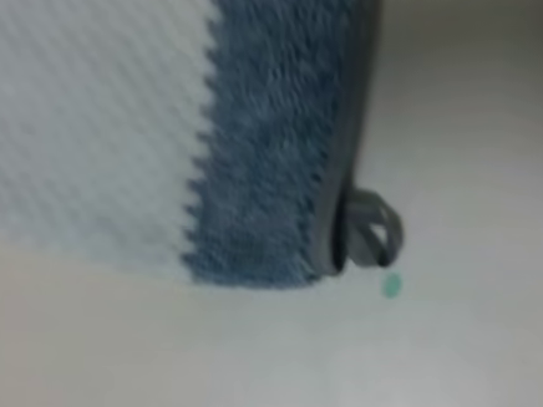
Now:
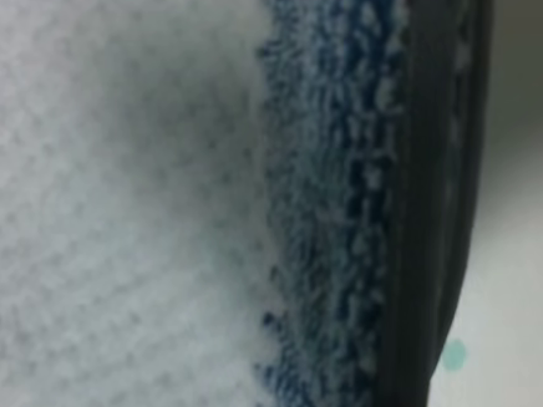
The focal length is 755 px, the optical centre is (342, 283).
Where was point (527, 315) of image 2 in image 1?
[460, 278]
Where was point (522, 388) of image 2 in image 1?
[454, 340]
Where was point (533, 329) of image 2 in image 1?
[465, 290]
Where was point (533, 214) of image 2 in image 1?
[468, 196]
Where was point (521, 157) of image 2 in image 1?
[460, 151]
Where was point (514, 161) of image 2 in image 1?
[455, 154]
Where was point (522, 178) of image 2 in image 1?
[460, 168]
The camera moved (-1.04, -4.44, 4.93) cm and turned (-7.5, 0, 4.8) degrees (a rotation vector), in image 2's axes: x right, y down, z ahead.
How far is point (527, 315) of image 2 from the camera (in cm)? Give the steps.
Match in image 1: (460, 278)
Lens distortion: small
Corrected for the turn = (460, 278) rotated by (7.5, 0, -4.8) degrees = (456, 169)
Disparity in y = 169 - 315 = -146 px
Pixels from centre = 169 - 283 = -114 px
Depth = (focal length · move down - pixels from centre · move ahead) / disparity = (755 · (-4.44) - (-114) · 4.93) / (-146) = (-3352.2 - (-562.02)) / (-146) = -2790.18 / (-146) = 19.1 cm
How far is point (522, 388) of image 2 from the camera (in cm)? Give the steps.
Match in image 1: (454, 340)
Lens distortion: small
Corrected for the turn = (454, 340) rotated by (7.5, 0, -4.8) degrees = (454, 232)
Disparity in y = 232 - 388 = -156 px
Pixels from centre = 232 - 283 = -51 px
Depth = (focal length · move down - pixels from centre · move ahead) / disparity = (755 · (-4.44) - (-51) · 4.93) / (-156) = (-3352.2 - (-251.43)) / (-156) = -3100.77 / (-156) = 19.9 cm
